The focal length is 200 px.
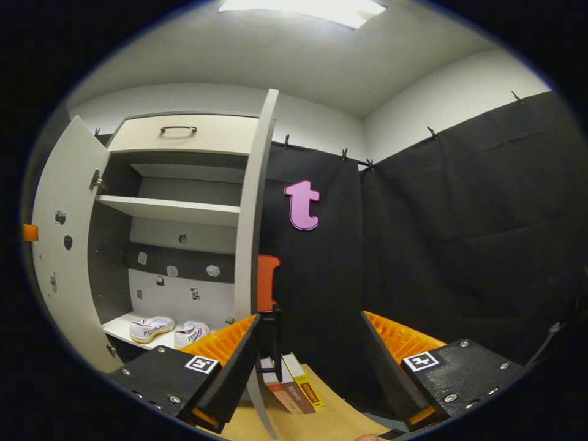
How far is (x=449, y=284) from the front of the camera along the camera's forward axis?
0.514 metres

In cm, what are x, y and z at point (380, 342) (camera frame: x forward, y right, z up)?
(8.5, 4.8, -8.1)

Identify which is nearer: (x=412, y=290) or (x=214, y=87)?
(x=412, y=290)

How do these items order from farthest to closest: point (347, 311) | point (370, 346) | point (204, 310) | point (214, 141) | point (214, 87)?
1. point (214, 87)
2. point (347, 311)
3. point (204, 310)
4. point (214, 141)
5. point (370, 346)

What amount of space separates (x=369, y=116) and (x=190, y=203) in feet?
6.466

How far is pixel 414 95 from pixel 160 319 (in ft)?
7.011

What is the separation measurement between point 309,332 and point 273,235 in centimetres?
51.1

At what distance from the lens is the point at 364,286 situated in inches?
34.40

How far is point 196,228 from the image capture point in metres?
0.619

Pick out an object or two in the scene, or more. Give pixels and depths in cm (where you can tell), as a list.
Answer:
- black cloth wall [468,233]: 48.8 cm
- wooden floor [333,422]

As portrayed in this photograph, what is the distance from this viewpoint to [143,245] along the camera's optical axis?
0.544 m

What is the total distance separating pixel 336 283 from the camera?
0.830m

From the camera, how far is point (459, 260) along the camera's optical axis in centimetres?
50.1

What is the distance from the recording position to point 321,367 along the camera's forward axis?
69.3cm

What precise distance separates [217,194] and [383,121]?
1.598 metres

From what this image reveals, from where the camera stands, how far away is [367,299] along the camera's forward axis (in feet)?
2.747

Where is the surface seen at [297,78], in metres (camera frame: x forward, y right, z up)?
(1.378, -0.006, 1.506)

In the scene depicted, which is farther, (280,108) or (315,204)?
(280,108)
